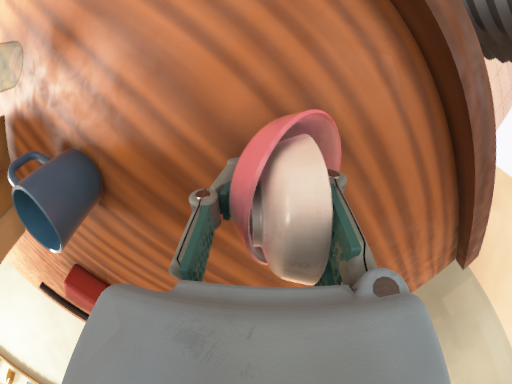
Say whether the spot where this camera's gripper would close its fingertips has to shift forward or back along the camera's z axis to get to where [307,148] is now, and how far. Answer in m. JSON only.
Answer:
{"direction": "back", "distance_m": 0.052}

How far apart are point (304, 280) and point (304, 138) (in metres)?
0.06

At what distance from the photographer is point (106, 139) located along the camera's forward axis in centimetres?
15.4

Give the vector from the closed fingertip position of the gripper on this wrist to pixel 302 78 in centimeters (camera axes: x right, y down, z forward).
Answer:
(2.9, -8.1, 0.5)

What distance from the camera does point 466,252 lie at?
0.24 meters

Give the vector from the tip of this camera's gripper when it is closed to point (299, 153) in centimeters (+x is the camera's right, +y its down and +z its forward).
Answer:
(1.0, -0.8, -5.2)

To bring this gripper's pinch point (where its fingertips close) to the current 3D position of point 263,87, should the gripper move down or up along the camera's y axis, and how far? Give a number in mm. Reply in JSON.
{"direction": "up", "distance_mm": 73}

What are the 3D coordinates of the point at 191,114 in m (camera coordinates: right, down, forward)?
(-0.052, -0.063, 0.149)

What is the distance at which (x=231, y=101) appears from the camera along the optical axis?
0.476ft

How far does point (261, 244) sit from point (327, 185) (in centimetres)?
4.4

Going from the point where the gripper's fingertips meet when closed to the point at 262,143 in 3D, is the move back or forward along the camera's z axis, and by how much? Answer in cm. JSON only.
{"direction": "back", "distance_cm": 4.4}

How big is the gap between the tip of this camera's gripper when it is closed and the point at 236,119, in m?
0.06

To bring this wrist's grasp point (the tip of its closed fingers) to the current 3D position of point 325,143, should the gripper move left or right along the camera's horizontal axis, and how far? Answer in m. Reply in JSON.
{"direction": "right", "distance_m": 0.043}

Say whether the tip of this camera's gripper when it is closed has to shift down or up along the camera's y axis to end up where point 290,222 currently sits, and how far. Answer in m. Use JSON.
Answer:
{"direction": "down", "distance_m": 0.018}

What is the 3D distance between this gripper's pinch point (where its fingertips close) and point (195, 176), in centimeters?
8.1

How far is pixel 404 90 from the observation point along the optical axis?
134mm

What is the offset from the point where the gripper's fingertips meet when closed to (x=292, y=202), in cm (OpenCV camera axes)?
(0.6, 1.1, -6.0)

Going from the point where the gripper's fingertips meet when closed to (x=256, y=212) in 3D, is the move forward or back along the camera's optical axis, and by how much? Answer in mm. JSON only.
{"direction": "back", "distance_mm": 43}

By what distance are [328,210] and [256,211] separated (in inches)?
1.28

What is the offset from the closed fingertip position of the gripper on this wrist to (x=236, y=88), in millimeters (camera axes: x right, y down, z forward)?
(-22, -72, 9)
